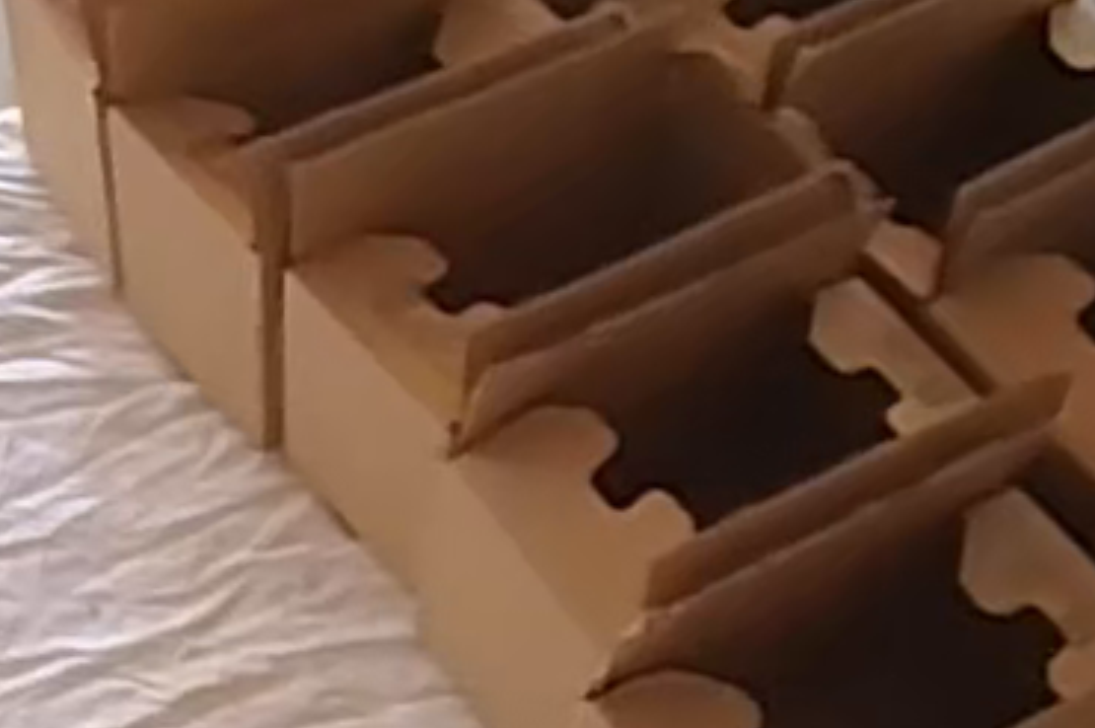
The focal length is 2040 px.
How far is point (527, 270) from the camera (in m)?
0.782
